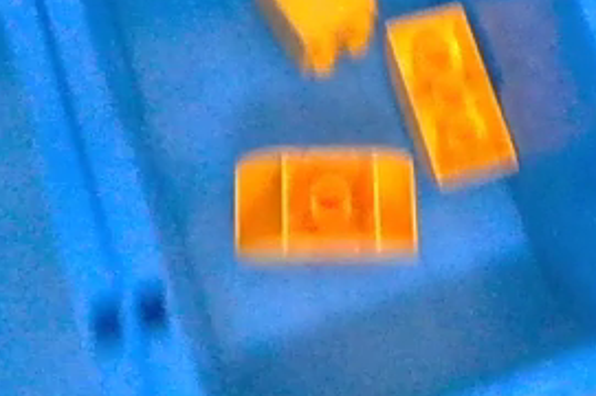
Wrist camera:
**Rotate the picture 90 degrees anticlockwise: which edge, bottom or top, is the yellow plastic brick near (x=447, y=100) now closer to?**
Top.

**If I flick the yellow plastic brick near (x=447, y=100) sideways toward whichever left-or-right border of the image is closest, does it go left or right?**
Right.

